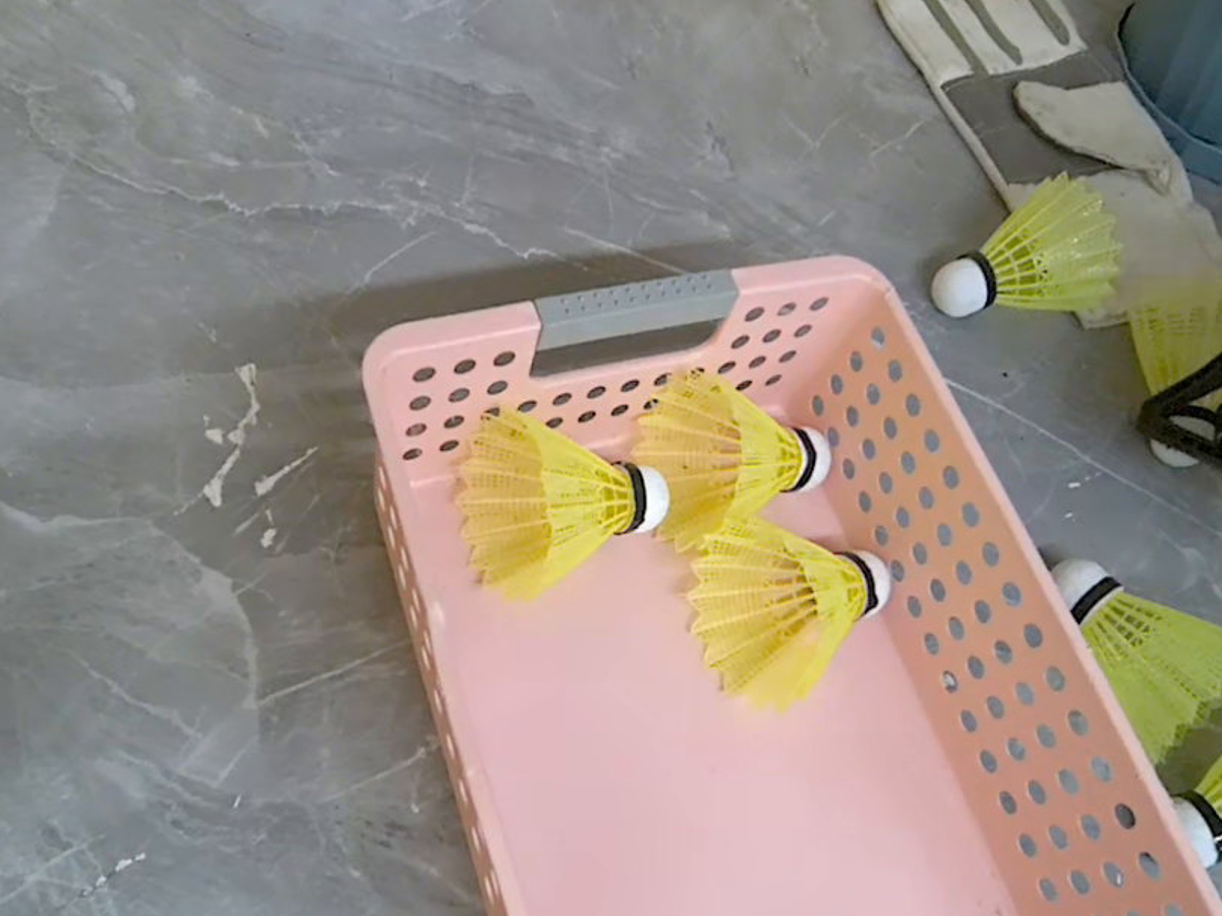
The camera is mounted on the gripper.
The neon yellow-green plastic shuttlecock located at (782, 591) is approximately 6.0 cm in width.
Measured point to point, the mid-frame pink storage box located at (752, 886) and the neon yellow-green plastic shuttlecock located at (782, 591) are 10.0 cm apart.
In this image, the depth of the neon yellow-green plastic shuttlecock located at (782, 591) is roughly 37.8 cm.
